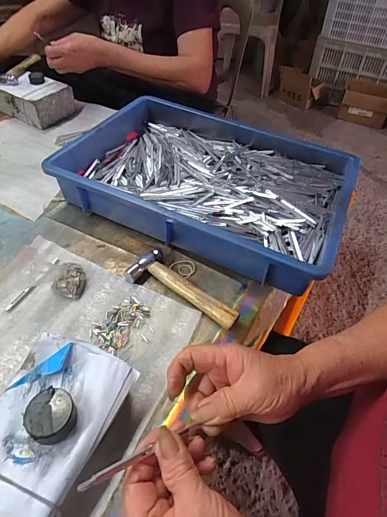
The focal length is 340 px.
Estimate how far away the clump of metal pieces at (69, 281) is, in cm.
44.2
